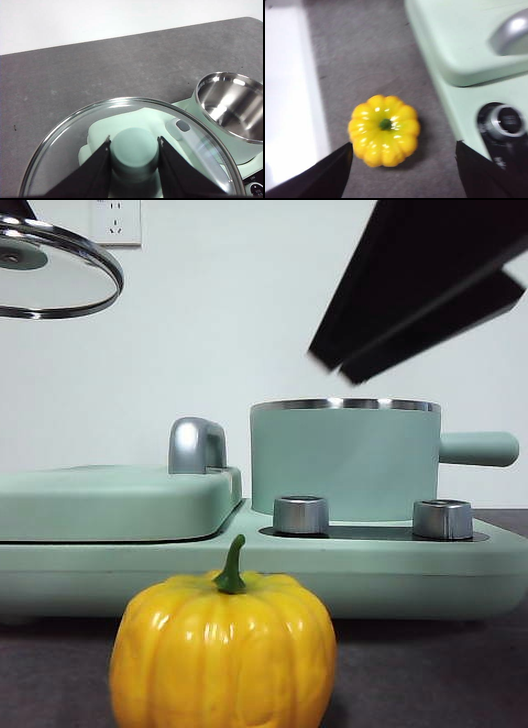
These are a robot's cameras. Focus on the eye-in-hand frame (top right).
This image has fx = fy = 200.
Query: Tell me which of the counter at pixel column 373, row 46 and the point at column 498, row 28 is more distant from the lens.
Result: the counter at pixel column 373, row 46
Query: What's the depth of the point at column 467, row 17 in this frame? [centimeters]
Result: 22.2cm
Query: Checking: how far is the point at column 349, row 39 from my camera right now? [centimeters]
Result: 31.8cm
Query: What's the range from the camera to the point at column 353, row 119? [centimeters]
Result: 22.1cm
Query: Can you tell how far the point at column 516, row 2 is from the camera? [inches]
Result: 9.0in
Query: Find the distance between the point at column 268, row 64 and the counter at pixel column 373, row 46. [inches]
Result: 6.0in
